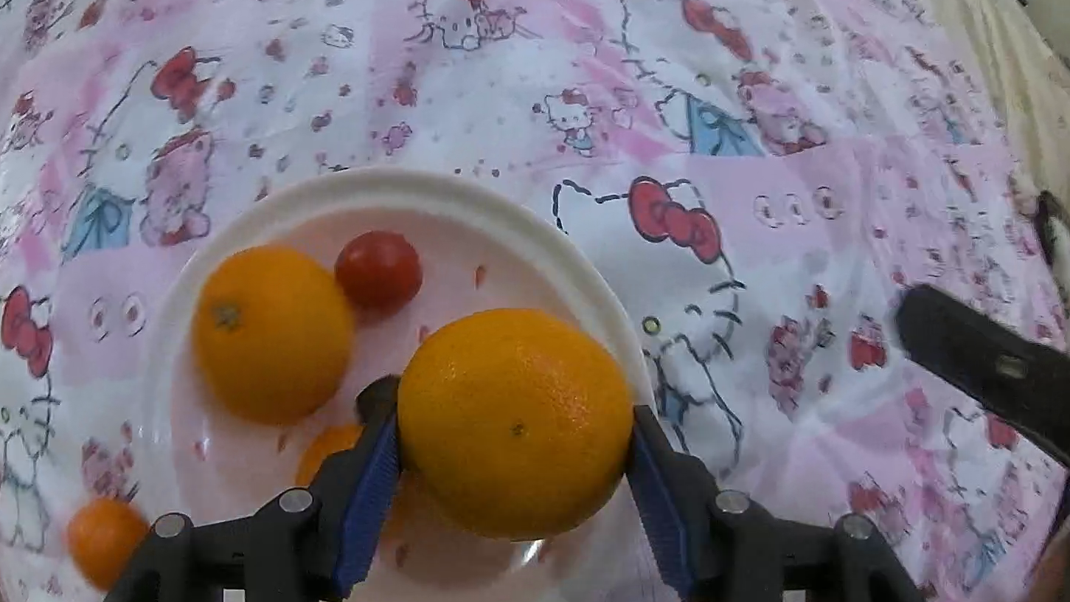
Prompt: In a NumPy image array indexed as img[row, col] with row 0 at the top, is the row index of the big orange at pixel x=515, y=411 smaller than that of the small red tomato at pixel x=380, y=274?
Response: No.

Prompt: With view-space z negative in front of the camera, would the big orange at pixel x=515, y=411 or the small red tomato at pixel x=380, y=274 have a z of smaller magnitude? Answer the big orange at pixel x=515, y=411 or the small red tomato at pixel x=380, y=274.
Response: The big orange.

